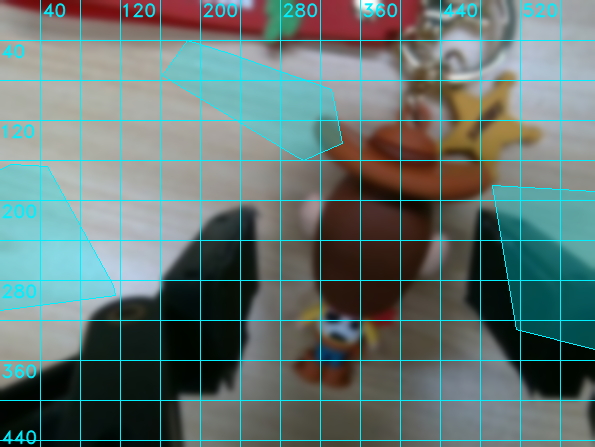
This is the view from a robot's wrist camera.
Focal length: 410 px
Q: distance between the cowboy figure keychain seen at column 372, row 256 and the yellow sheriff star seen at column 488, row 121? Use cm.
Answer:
5.0 centimetres
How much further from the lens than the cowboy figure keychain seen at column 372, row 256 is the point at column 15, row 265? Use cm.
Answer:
3.4 centimetres
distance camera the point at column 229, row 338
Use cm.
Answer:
7.6 centimetres
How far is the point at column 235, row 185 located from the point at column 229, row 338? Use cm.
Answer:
5.0 centimetres
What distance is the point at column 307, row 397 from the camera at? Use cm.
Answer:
11.7 centimetres
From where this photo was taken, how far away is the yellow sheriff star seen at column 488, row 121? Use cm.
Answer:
10.3 centimetres
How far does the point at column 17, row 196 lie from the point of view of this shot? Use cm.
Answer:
12.1 centimetres
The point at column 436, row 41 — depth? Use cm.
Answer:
10.4 centimetres
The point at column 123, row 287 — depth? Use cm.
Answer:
12.0 centimetres
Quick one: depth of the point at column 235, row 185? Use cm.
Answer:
11.5 centimetres
